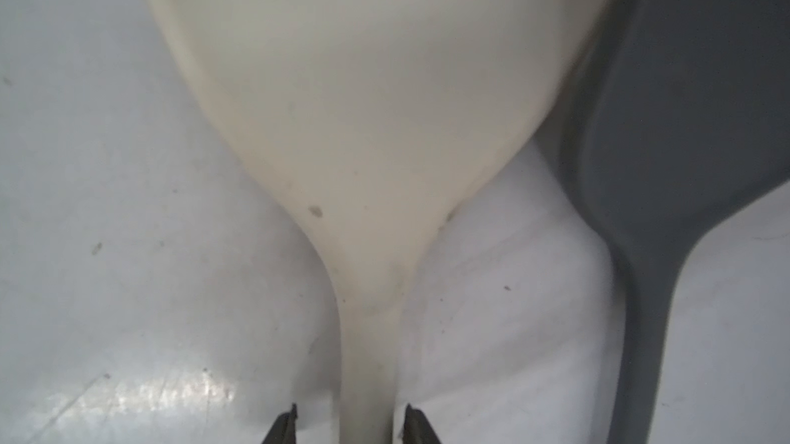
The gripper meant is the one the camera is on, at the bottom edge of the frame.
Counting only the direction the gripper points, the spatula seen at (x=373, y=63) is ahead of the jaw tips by 9 millimeters.
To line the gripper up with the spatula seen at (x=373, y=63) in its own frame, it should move 4 millimeters to the right and 88 millimeters up.
